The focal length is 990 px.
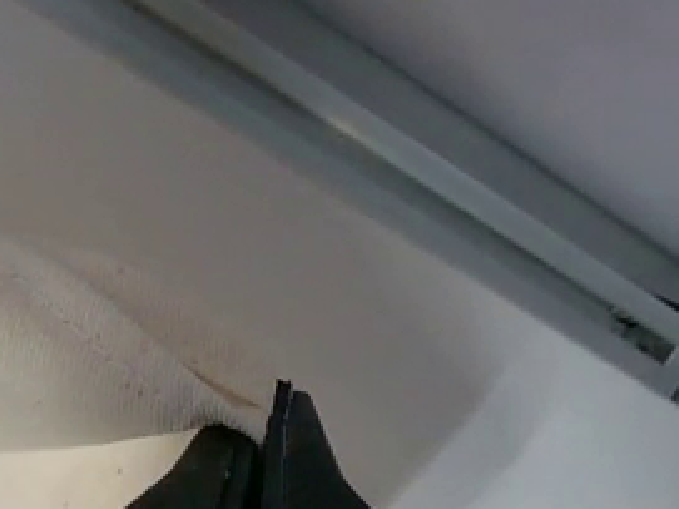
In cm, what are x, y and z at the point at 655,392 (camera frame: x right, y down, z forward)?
(10.9, 4.8, 34.3)

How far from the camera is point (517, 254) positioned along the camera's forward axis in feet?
1.10

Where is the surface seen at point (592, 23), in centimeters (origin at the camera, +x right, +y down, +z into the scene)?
(5.2, -4.8, 20.8)

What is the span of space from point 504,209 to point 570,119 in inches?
2.18

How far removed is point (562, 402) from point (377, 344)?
2.77 inches

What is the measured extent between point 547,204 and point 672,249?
58mm

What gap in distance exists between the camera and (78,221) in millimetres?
277

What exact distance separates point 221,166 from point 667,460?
190 millimetres

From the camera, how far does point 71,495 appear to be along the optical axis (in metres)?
0.23

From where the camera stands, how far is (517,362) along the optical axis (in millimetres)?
325

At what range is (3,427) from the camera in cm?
22.5

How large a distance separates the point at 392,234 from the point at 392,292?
18 mm

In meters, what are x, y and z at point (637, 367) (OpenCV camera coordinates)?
(0.105, 0.040, 0.352)

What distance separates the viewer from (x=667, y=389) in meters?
0.36

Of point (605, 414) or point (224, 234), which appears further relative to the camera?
point (605, 414)

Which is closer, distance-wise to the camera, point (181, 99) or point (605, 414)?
point (181, 99)

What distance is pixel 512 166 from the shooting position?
13.26 inches

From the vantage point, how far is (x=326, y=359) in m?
0.31

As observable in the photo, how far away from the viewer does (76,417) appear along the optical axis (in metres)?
0.22

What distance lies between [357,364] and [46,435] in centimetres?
11.4
